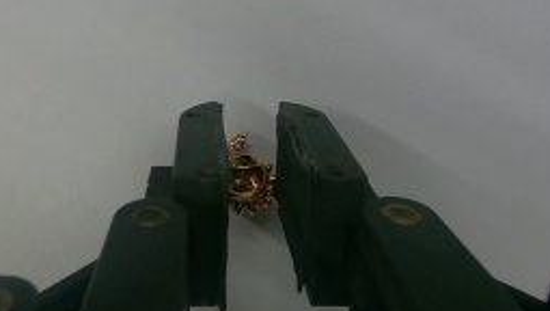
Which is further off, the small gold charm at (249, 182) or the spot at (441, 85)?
the spot at (441, 85)
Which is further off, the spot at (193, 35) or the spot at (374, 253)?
the spot at (193, 35)
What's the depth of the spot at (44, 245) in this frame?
around 4.5 in
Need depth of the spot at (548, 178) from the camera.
around 5.0 in
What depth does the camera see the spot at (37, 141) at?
around 4.6 in
